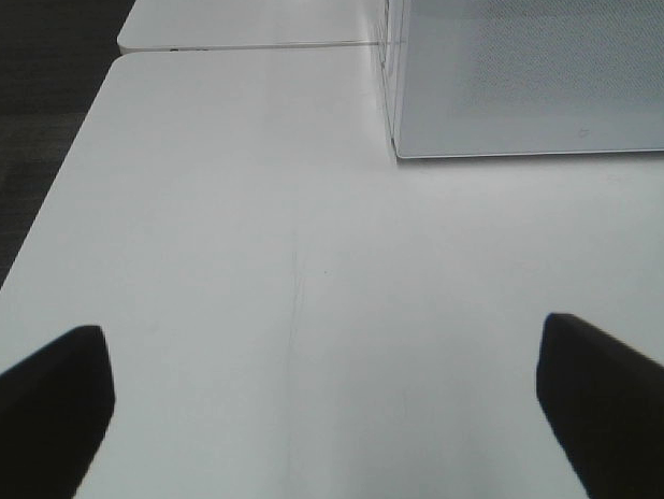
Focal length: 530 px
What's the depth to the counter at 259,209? It's about 506 mm away.
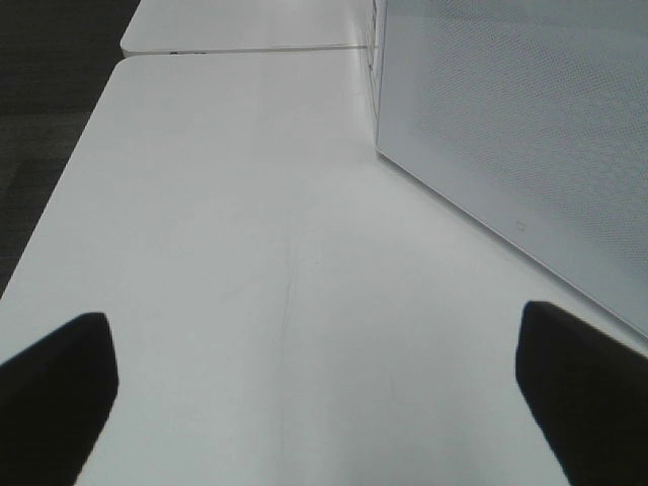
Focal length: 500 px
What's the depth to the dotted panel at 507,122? It's about 381 mm away.
